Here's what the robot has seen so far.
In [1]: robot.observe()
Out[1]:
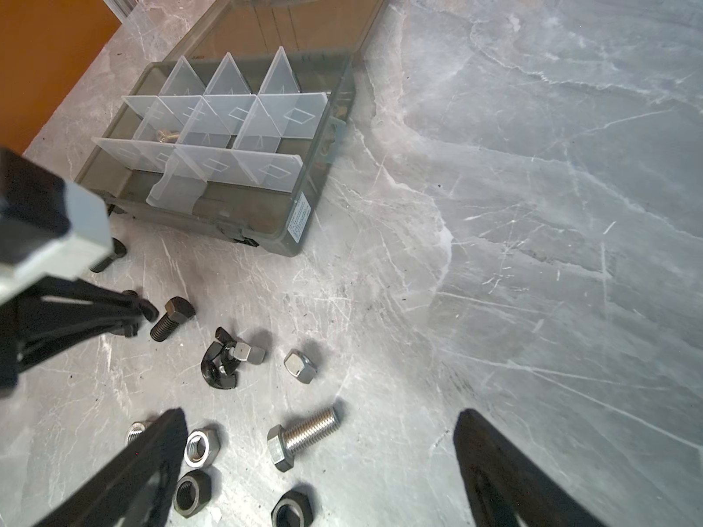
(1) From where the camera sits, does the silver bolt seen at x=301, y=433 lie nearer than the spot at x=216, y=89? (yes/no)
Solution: Yes.
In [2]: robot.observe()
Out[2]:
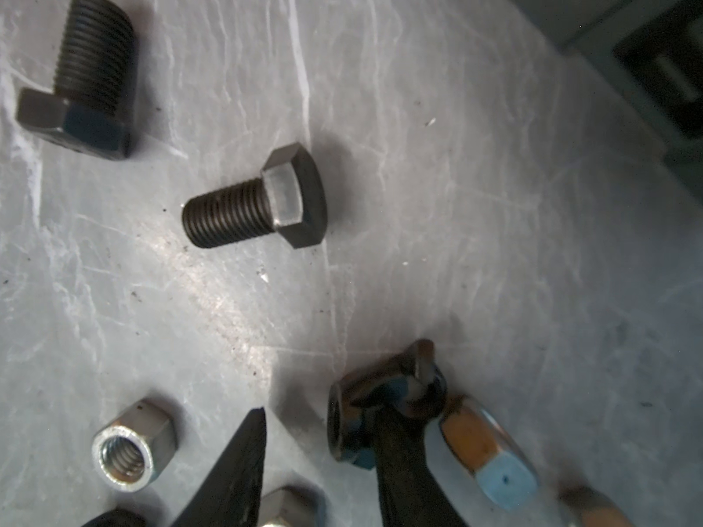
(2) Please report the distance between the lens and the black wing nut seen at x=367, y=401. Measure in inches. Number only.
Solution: 3.5
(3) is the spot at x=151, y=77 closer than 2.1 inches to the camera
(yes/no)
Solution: No.
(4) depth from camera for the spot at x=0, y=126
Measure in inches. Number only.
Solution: 3.6
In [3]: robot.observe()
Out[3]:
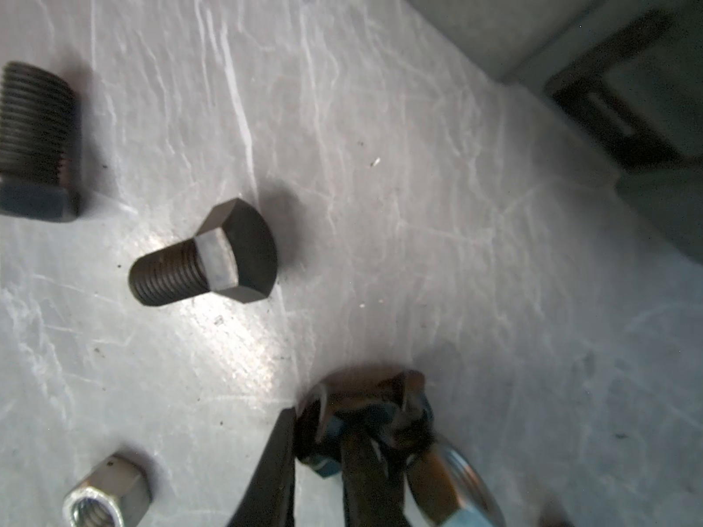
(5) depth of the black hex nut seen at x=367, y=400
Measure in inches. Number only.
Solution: 3.4
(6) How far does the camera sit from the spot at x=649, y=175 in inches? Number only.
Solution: 2.8
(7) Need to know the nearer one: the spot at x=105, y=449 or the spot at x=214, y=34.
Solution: spot at x=214, y=34
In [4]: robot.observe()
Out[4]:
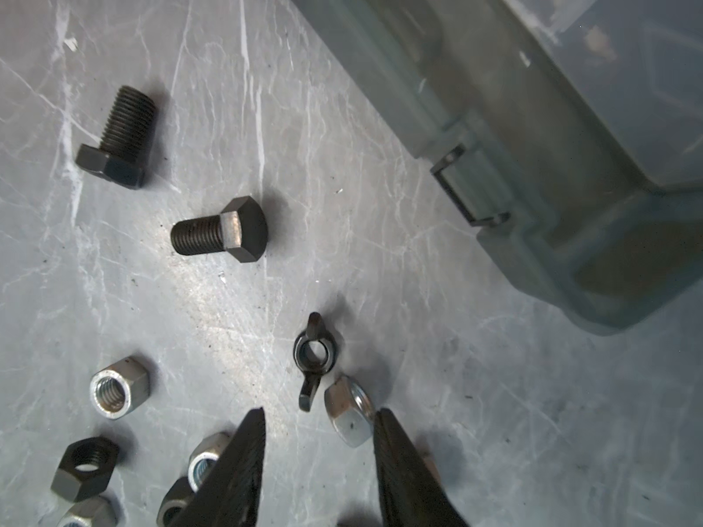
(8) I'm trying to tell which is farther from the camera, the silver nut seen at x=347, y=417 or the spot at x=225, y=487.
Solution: silver nut seen at x=347, y=417
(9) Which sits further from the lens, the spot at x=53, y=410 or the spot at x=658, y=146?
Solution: spot at x=53, y=410
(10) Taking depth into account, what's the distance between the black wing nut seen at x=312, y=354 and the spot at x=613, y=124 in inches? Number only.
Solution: 5.9
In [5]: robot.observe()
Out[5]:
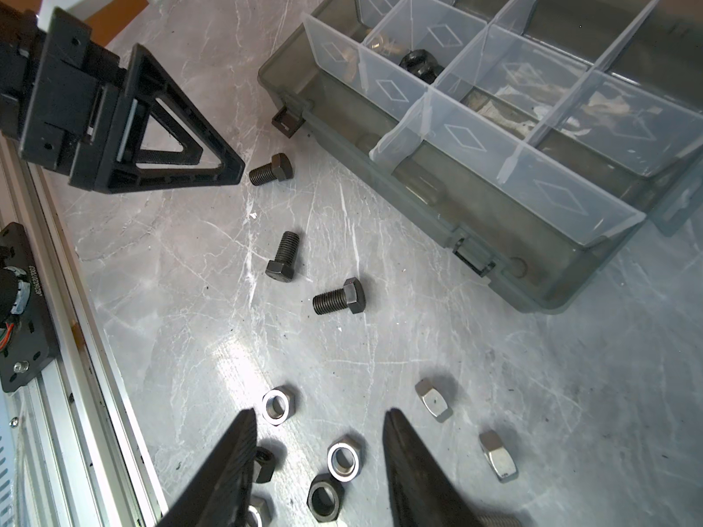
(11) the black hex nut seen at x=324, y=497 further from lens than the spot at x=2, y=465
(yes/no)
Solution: No.
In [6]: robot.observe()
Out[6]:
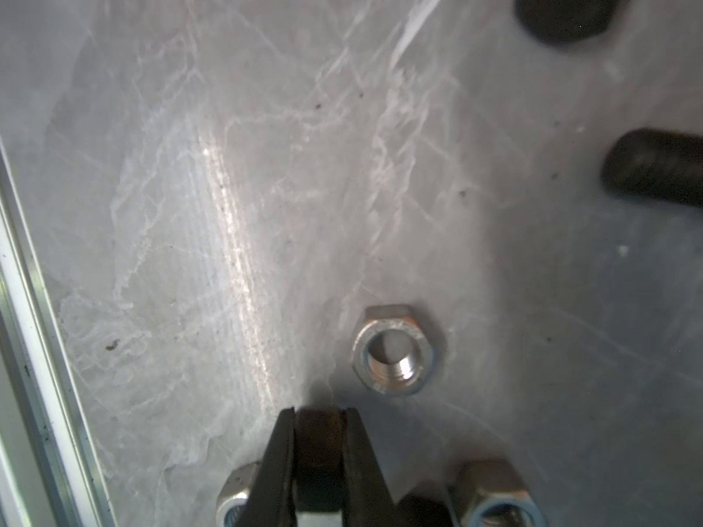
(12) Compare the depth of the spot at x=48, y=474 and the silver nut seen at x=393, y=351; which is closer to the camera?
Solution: silver nut seen at x=393, y=351
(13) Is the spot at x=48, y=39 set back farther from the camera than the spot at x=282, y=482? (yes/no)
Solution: Yes.
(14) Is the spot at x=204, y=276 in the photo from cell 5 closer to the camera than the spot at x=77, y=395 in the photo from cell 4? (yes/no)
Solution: No.
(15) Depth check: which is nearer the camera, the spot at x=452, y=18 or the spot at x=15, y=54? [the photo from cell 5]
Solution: spot at x=15, y=54
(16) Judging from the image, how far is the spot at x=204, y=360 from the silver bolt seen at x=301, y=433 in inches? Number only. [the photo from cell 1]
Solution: 3.9
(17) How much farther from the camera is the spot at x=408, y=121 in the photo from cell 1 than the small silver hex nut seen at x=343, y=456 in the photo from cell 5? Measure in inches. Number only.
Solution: 2.9
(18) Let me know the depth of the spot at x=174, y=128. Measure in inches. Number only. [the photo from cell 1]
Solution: 13.5
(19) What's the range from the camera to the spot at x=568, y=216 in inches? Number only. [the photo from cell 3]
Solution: 3.5
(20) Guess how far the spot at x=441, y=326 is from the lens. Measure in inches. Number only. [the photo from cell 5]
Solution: 9.3
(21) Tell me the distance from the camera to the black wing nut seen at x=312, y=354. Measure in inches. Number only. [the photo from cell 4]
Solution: 5.5
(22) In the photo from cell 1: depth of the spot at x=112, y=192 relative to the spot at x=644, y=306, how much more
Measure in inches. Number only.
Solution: 5.7
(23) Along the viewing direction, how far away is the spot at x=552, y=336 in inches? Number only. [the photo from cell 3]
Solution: 3.7
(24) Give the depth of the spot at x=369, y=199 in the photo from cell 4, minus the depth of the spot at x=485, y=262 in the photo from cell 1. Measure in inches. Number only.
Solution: -3.9
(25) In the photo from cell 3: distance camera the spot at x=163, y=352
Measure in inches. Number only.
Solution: 3.8
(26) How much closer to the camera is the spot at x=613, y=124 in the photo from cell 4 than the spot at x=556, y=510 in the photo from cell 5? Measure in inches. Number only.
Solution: 3.1
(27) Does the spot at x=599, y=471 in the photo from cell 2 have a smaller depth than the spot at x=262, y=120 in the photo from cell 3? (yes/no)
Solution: No.
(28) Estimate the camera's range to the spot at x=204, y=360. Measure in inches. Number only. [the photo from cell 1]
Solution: 9.3
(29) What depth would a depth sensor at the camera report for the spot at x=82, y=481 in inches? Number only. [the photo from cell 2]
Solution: 4.3
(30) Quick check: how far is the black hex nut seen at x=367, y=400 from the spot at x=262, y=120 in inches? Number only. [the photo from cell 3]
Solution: 3.2
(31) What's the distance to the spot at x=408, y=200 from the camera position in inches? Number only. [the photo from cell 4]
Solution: 5.3
